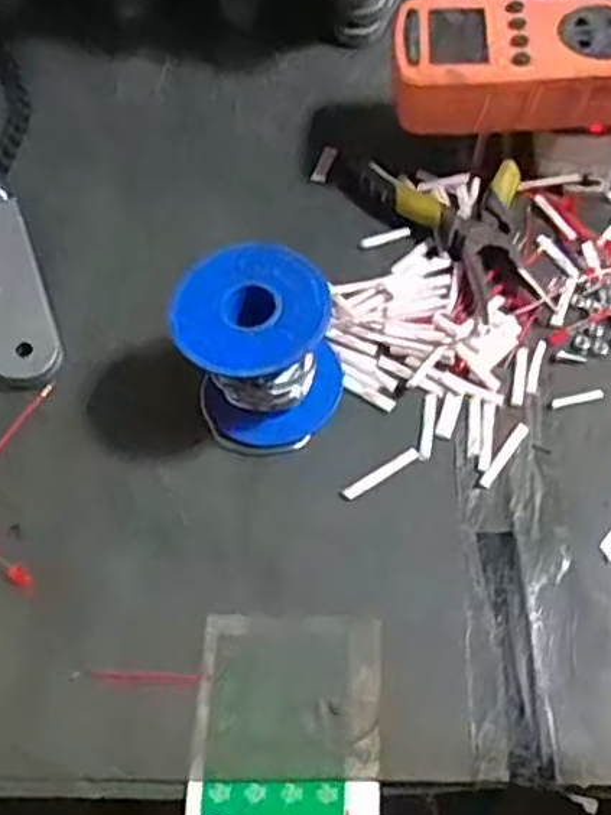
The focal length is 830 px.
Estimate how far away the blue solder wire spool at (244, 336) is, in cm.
35.2
